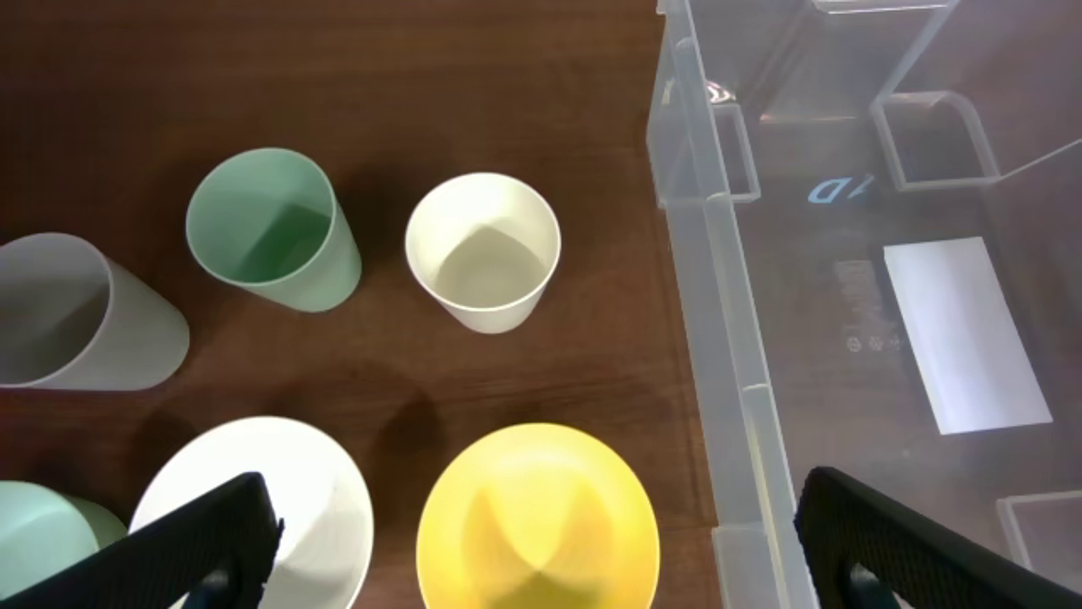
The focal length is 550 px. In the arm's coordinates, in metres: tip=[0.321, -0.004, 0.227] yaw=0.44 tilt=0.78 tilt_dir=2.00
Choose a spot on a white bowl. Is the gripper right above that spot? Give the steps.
White bowl: at (316, 493)
Spot straight below the gripper: (537, 495)
Offset right in the picture ≈ -0.124 m
Offset up in the picture ≈ 0.000 m
Picture right, in the arm's axes = (cos(yaw), sin(yaw)) = (cos(0.44), sin(0.44)) = (0.905, 0.426)
Picture up, in the arm's axes = (-sin(yaw), cos(yaw)) = (-0.426, 0.905)
Move = offset right × picture right + offset up × picture up = -0.124 × (0.905, 0.426) + 0.000 × (-0.426, 0.905) = (-0.112, -0.053) m
New position = tip + move = (0.321, -0.004) + (-0.112, -0.053) = (0.209, -0.057) m
Distance to move = √((-0.112)² + (-0.053)²) = 0.124 m
Lined up (within 0.02 m)? 0.124 ≥ 0.02, so no
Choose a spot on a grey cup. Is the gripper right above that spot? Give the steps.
Grey cup: at (76, 313)
Spot straight below the gripper: (537, 495)
Offset right in the picture ≈ -0.268 m
Offset up in the picture ≈ 0.096 m
Picture right, in the arm's axes = (cos(yaw), sin(yaw)) = (cos(0.44), sin(0.44)) = (0.905, 0.426)
Picture up, in the arm's axes = (-sin(yaw), cos(yaw)) = (-0.426, 0.905)
Move = offset right × picture right + offset up × picture up = -0.268 × (0.905, 0.426) + 0.096 × (-0.426, 0.905) = (-0.283, -0.027) m
New position = tip + move = (0.321, -0.004) + (-0.283, -0.027) = (0.038, -0.031) m
Distance to move = √((-0.283)² + (-0.027)²) = 0.284 m
Lined up (within 0.02 m)? 0.284 ≥ 0.02, so no
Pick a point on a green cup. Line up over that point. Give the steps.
Green cup: at (271, 232)
Spot straight below the gripper: (537, 495)
Offset right in the picture ≈ -0.166 m
Offset up in the picture ≈ 0.152 m
Picture right, in the arm's axes = (cos(yaw), sin(yaw)) = (cos(0.44), sin(0.44)) = (0.905, 0.426)
Picture up, in the arm's axes = (-sin(yaw), cos(yaw)) = (-0.426, 0.905)
Move = offset right × picture right + offset up × picture up = -0.166 × (0.905, 0.426) + 0.152 × (-0.426, 0.905) = (-0.215, 0.067) m
New position = tip + move = (0.321, -0.004) + (-0.215, 0.067) = (0.106, 0.063) m
Distance to move = √((-0.215)² + 0.067²) = 0.225 m
Lined up before moving (within 0.02 m)? 0.225 ≥ 0.02, so no
